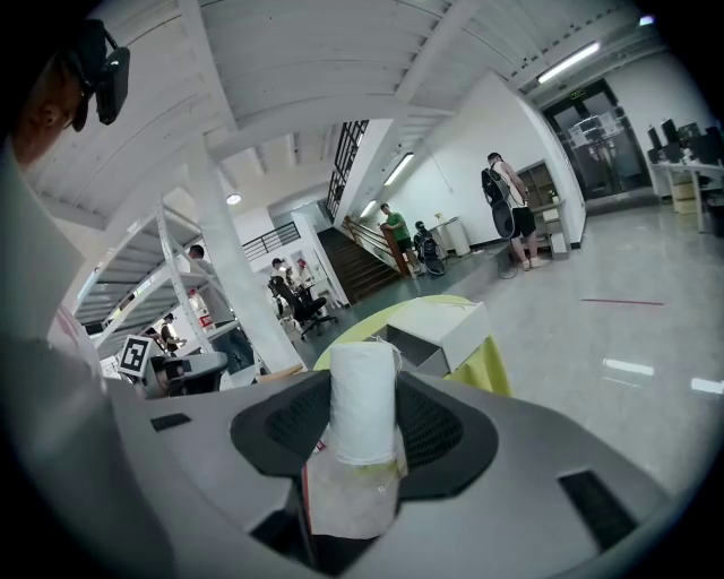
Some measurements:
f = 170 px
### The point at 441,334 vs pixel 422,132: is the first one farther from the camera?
No

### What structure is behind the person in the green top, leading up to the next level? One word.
stairs

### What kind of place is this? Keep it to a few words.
indoor open workspace with stairs

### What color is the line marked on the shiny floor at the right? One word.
red

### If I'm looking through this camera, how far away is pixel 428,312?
0.43 m

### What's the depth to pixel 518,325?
1.16 m

